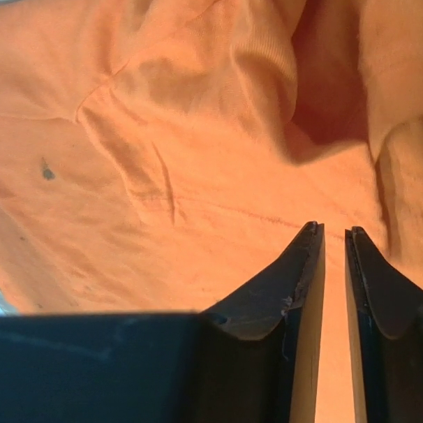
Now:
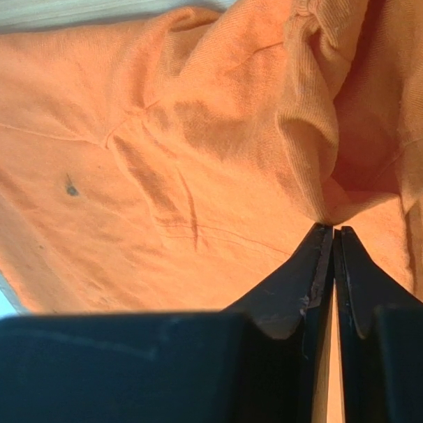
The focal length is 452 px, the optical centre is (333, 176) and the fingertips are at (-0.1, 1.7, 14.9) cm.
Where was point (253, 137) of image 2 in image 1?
[216, 85]
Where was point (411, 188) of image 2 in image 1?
[377, 131]
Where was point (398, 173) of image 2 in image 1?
[364, 119]
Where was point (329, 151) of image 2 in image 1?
[288, 89]
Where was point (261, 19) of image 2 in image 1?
out of view
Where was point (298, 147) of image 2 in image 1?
[259, 91]
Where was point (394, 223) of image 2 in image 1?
[363, 173]
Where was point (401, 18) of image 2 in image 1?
out of view
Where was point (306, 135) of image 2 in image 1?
[265, 74]
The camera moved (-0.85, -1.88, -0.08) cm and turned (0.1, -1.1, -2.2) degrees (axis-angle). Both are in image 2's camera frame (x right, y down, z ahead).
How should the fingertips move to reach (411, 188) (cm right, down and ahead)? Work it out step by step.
Match in image 1: (377, 131)
Lens distortion: small
Without the rotation = (377, 131) rotated by (-0.1, 1.1, 2.2) degrees = (387, 134)
Disparity in y = 134 − 188 = -54 px
Pixels from centre = 134 − 176 = -42 px
Depth = (focal length × move down − pixels from centre × move ahead) / disparity = (452 × (-1.88) − (-42) × (-0.08)) / (-54) = (-849.76 − 3.36) / (-54) = -853.12 / (-54) = 15.8 cm
Right of the camera = (x − centre x) × depth / focal length = (411 − 333) × 15.8 / 452 = 2.7 cm
Down from the camera = (y − centre y) × depth / focal length = (188 − 176) × 15.8 / 452 = 0.4 cm
From the fingertips = (right, down, depth) − fingertips = (2.7, 0.4, 15.8) − (-0.1, 1.7, 14.9) = (2.8, -1.3, 0.9) cm
Between the fingers? no
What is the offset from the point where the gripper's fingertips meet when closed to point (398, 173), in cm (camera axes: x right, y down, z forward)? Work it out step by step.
Match in image 1: (364, 119)
Lens distortion: small
Without the rotation = (364, 119) rotated by (-0.1, 1.1, 2.2) degrees = (375, 121)
Disparity in y = 121 − 173 = -52 px
Pixels from centre = 121 − 176 = -55 px
Depth = (focal length × move down − pixels from centre × move ahead) / disparity = (452 × (-1.88) − (-55) × (-0.08)) / (-52) = (-849.76 − 4.4) / (-52) = -854.16 / (-52) = 16.4 cm
Right of the camera = (x − centre x) × depth / focal length = (398 − 333) × 16.4 / 452 = 2.4 cm
Down from the camera = (y − centre y) × depth / focal length = (173 − 176) × 16.4 / 452 = -0.1 cm
From the fingertips = (right, down, depth) − fingertips = (2.4, -0.1, 16.4) − (-0.1, 1.7, 14.9) = (2.5, -1.8, 1.5) cm
Between the fingers? no
